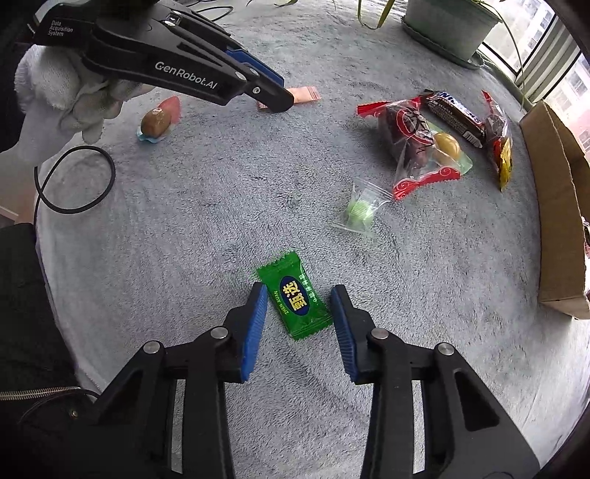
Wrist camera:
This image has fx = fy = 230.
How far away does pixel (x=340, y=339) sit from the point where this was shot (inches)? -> ~3.6 inches
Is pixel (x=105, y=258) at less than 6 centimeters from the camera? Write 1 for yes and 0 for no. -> 0
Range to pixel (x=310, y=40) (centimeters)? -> ~19.2 centimeters
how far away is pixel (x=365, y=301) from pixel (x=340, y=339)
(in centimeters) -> ~3.9 centimeters
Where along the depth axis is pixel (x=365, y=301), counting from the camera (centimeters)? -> ~12.4 centimeters
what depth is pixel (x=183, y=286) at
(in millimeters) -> ~126 millimeters
